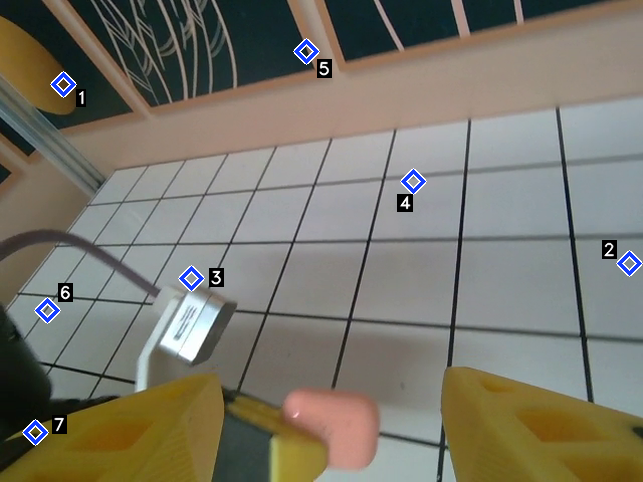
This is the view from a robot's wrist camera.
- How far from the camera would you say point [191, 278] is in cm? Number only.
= 52.7
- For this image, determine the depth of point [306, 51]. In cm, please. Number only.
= 50.5
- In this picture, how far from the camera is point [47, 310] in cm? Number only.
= 60.3
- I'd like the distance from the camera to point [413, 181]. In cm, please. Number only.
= 48.7
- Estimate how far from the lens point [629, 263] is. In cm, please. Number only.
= 33.2
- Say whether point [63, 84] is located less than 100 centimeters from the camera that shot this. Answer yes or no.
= yes
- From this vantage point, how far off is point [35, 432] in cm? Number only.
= 6.6
